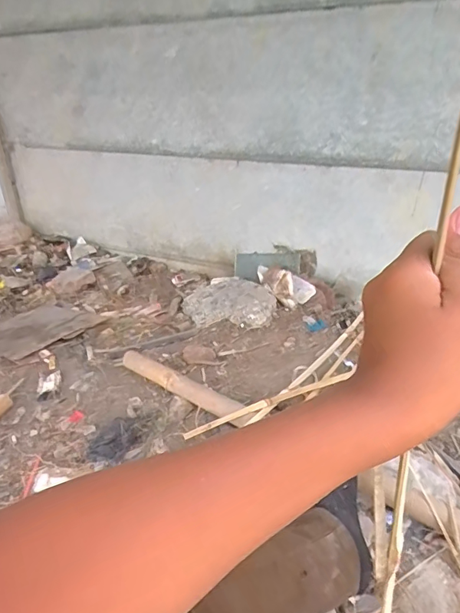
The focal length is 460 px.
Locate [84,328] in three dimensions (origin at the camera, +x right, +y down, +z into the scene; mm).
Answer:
(-441, 67, 1375)

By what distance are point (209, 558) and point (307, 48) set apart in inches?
49.69

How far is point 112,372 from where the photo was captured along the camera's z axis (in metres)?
1.177

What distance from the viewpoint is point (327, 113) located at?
125.1 centimetres

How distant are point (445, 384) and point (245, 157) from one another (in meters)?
1.298

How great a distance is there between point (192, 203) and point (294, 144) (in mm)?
436

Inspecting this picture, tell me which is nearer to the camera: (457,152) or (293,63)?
(457,152)

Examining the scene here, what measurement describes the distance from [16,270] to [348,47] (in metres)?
1.396

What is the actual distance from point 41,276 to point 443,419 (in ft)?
5.667

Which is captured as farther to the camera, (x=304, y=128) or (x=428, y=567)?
(x=304, y=128)

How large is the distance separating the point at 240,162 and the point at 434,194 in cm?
57.8

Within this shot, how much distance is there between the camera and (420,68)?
1.066 meters

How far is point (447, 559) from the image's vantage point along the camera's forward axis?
727 mm

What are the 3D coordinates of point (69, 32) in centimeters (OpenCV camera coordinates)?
(-47.5, -80.9, 134.6)

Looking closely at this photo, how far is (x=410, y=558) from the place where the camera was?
2.448 ft

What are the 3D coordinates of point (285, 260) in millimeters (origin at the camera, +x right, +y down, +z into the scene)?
(184, -154, 1518)

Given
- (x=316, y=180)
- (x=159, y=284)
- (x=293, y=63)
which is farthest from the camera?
(x=159, y=284)

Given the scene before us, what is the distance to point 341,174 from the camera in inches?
51.33

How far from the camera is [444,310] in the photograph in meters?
0.242

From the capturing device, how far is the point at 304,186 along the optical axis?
1.372 m

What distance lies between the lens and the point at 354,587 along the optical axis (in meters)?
0.678

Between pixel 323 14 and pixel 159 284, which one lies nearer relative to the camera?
pixel 323 14

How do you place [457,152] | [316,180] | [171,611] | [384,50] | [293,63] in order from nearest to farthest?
[171,611] → [457,152] → [384,50] → [293,63] → [316,180]
